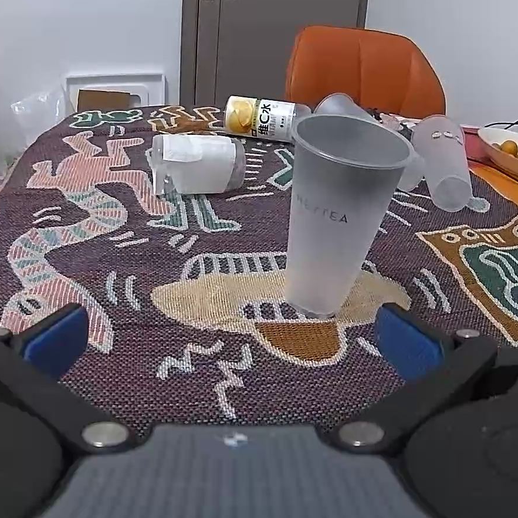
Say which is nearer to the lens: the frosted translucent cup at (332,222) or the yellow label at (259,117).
The frosted translucent cup, by the look of it.
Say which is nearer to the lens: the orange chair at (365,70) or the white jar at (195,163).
The white jar, by the look of it.
